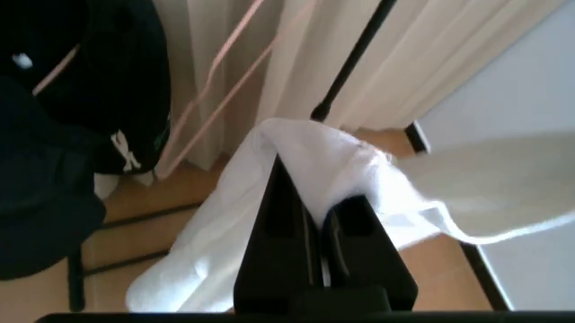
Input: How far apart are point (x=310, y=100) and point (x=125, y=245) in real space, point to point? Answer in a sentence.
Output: A straight line from point (x=310, y=100) to point (x=125, y=245) would be 35.7 in long.
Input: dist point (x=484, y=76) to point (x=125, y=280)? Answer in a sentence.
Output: Taking depth into account, point (x=484, y=76) and point (x=125, y=280) are 65.5 in apart.
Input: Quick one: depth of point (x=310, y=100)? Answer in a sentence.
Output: Relative to the camera, point (x=310, y=100) sits at a depth of 41.8 in.
